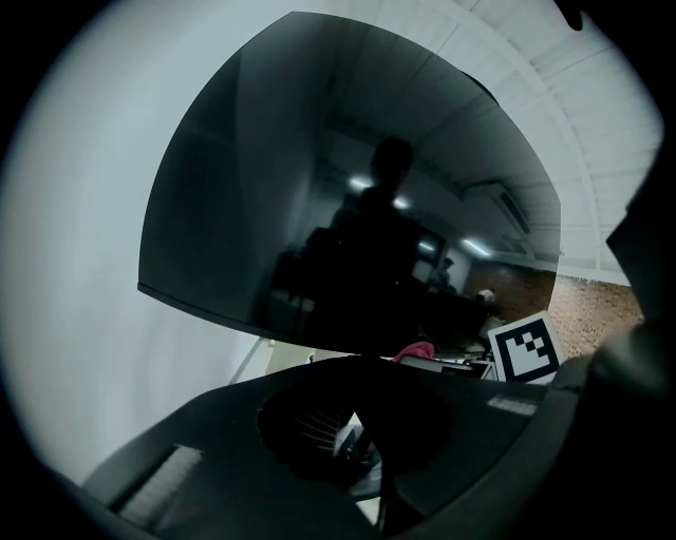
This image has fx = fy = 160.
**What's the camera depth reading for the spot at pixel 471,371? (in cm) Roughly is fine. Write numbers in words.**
twelve centimetres

